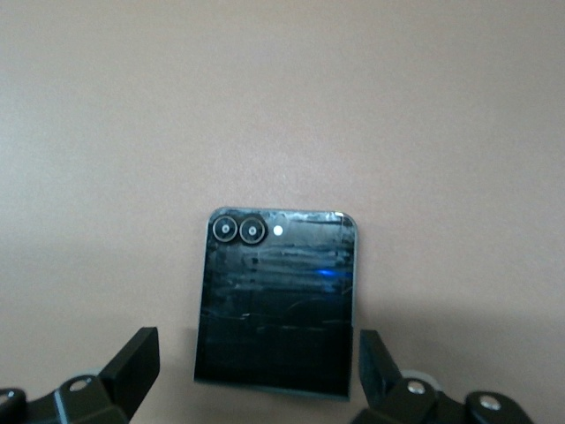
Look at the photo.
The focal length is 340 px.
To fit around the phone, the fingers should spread 0.073 m.
